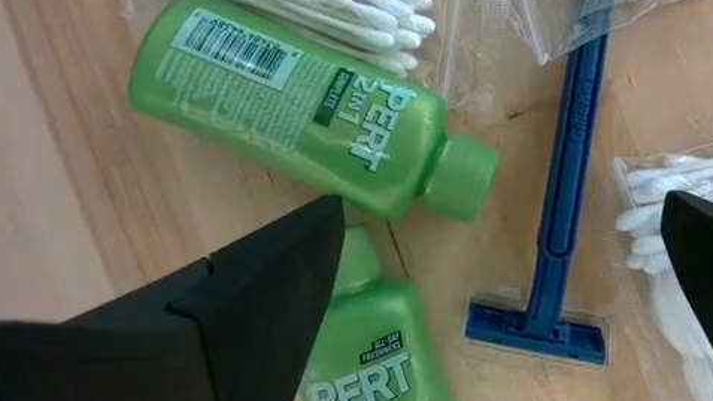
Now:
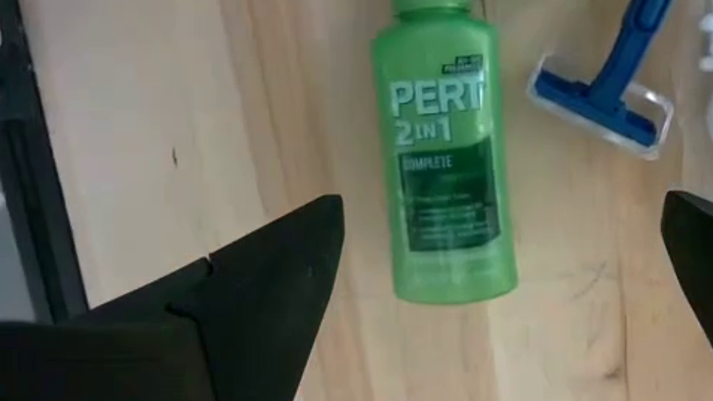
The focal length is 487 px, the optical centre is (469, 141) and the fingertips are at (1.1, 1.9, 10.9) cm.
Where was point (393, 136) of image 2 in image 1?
out of view
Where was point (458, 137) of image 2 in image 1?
out of view
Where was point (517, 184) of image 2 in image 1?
out of view
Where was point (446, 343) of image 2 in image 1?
out of view
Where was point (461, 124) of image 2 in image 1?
out of view
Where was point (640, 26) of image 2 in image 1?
[555, 252]
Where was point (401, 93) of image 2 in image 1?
[323, 395]
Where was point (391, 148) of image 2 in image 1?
out of view
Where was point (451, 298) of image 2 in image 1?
out of view
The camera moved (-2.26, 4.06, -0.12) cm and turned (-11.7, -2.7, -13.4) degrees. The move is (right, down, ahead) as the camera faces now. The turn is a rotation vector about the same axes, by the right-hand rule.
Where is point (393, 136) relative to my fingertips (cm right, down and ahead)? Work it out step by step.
Match in image 1: out of view, so can't triangulate
Depth by eye: about 13.2 cm
Right of the camera = (x - centre x) * depth / focal length = (393 - 469) * 13.2 / 487 = -2.1 cm
Down from the camera = (y - centre y) * depth / focal length = (136 - 141) * 13.2 / 487 = -0.1 cm
Offset = (right, down, depth) - fingertips = (-2.1, -0.1, 13.2) - (1.1, 1.9, 10.9) = (-3.2, -2.0, 2.3) cm
Between the fingers? no
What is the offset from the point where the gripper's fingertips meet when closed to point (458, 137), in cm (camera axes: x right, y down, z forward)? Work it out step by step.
Match in image 1: out of view, so can't triangulate
Depth by eye: about 13.0 cm
Right of the camera = (x - centre x) * depth / focal length = (458 - 469) * 13.0 / 487 = -0.3 cm
Down from the camera = (y - centre y) * depth / focal length = (137 - 141) * 13.0 / 487 = -0.1 cm
Offset = (right, down, depth) - fingertips = (-0.3, -0.1, 13.0) - (1.1, 1.9, 10.9) = (-1.4, -2.0, 2.1) cm
Between the fingers? no
